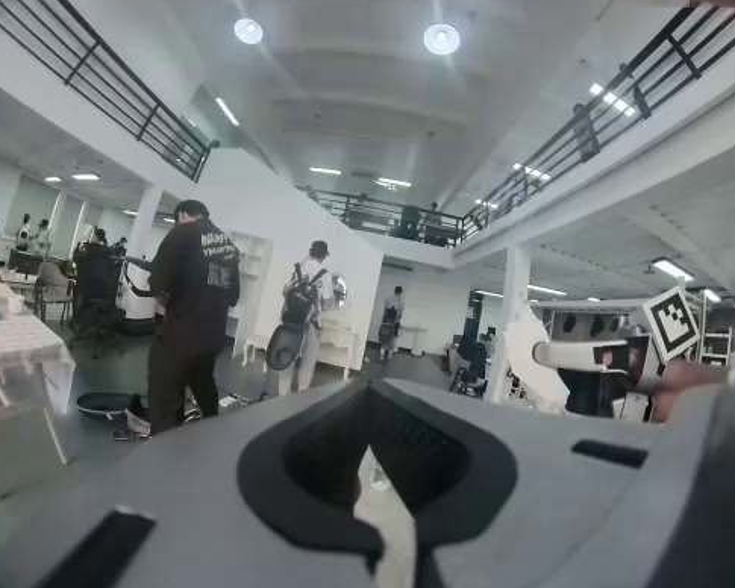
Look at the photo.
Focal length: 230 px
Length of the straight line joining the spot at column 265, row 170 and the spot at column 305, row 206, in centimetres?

79.0

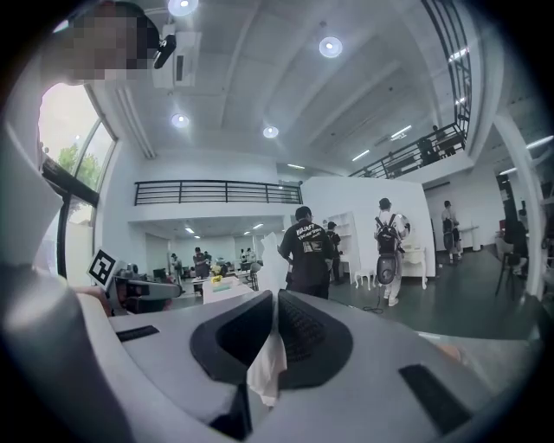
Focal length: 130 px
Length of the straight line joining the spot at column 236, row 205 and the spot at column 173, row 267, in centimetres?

279.3

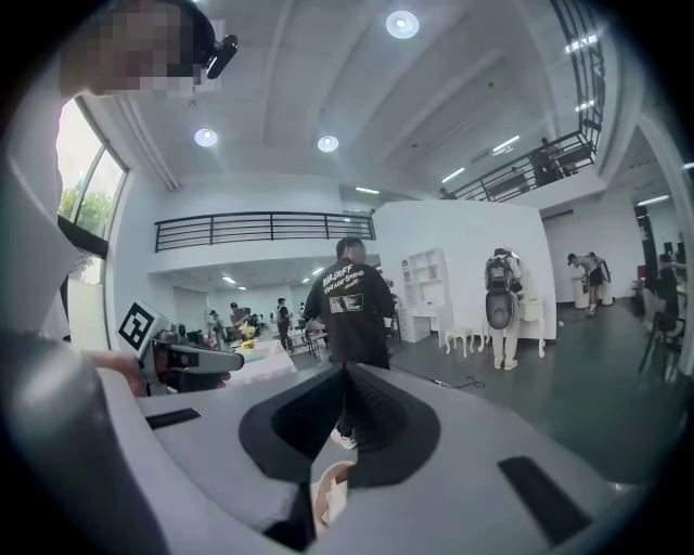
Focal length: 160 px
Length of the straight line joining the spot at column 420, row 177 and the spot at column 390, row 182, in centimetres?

109.1

